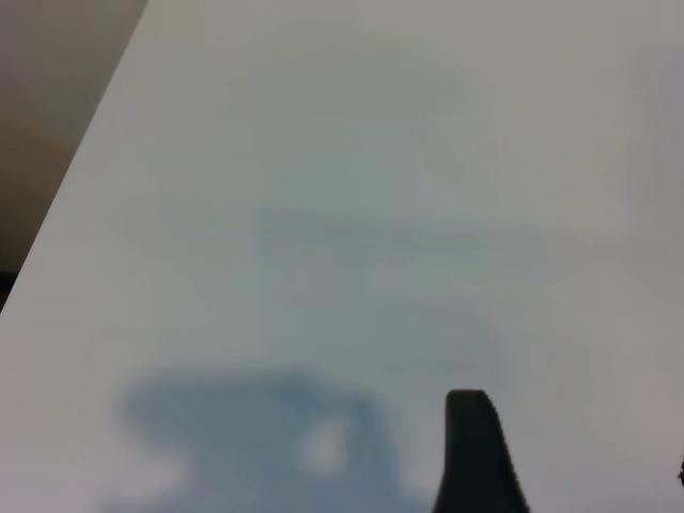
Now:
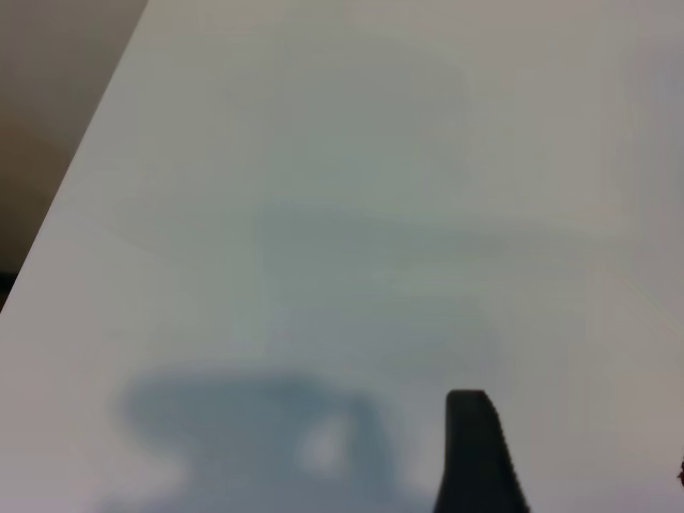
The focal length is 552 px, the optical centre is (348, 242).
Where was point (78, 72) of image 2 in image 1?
[78, 71]
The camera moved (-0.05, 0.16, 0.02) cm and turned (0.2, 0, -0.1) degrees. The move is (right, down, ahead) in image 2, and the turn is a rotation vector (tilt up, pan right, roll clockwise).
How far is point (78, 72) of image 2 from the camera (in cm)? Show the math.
In image 1: (78, 71)
Lens distortion: small
With the camera's turn undone = (78, 71) rotated by (-0.2, 0, 0.1) degrees = (79, 73)
Parallax in x = 79 − 78 = 1 px, too small to triangulate
Depth by eye ≈ 62.7 cm
